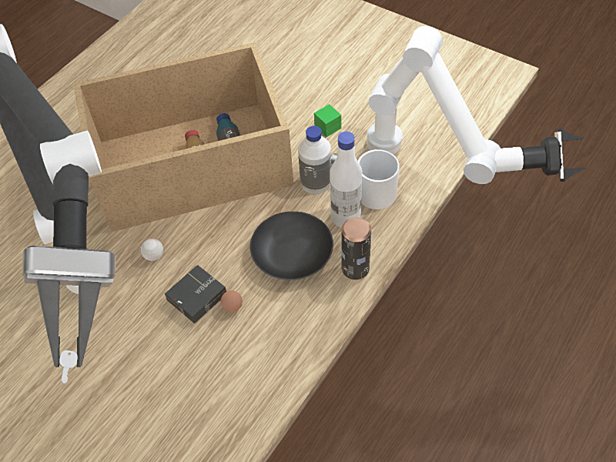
Relative to the camera, the ball at pixel (231,301) sits at a depth of 1.40m.
The estimated depth of the key at pixel (67,363) from the camera is 0.99m.
Between the box at pixel (195,293) and the surface at (56,328), the one more in the foreground is the surface at (56,328).
Relative to the camera, the surface at (278,234) sits at a depth of 1.52m.
As far as I can tell, the surface at (200,334) is 1.40m from the camera.
